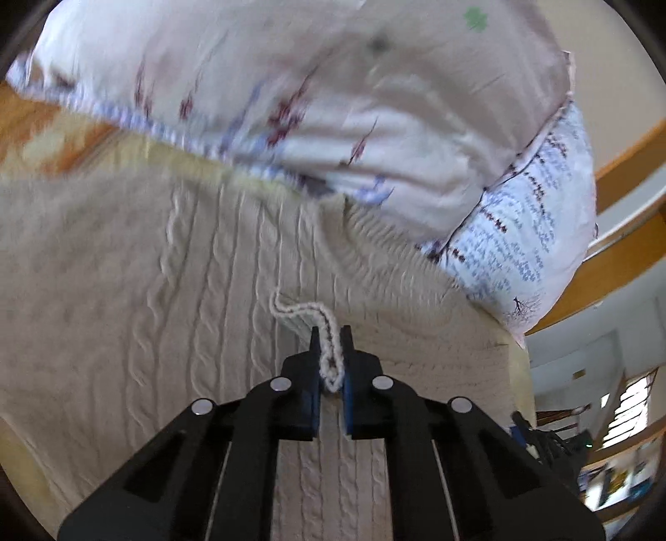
Operator: Judging from the image, how far is the ribbed neckline at (375, 233) from the floral pillow at (333, 104)?
Robot: Approx. 0.122 metres
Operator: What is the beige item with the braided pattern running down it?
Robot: A cable-knit sweater
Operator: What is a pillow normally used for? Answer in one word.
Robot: Sleeping
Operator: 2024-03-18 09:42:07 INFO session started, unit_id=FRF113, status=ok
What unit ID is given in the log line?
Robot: The unit ID is FRF113.
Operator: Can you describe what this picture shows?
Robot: A black two-fingered gripper is over a beige knitted garment laid out on a bed, with patterned pillows behind it and part of a room visible on the right.
